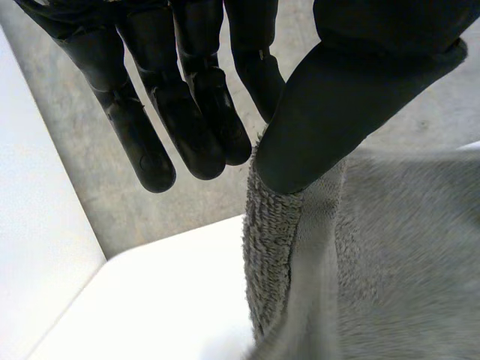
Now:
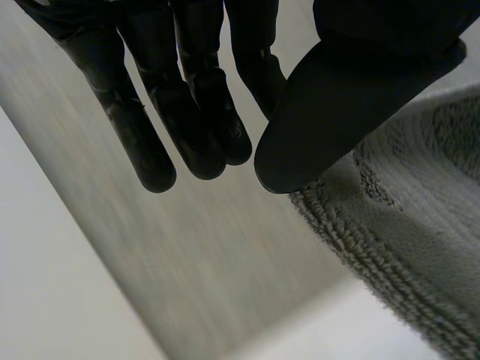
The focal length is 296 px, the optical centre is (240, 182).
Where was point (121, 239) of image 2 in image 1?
[73, 126]
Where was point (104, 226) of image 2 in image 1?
[59, 111]
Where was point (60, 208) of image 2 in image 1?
[20, 83]
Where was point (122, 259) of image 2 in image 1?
[70, 143]
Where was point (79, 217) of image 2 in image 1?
[37, 96]
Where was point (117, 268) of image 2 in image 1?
[64, 150]
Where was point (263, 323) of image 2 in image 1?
[177, 225]
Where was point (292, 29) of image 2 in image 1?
out of view
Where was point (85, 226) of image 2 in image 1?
[42, 106]
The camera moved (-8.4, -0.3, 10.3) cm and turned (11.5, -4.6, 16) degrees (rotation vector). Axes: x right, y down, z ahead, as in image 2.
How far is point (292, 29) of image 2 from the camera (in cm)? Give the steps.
Same point in image 1: out of view, so can't triangulate
Depth by eye: about 53.5 cm
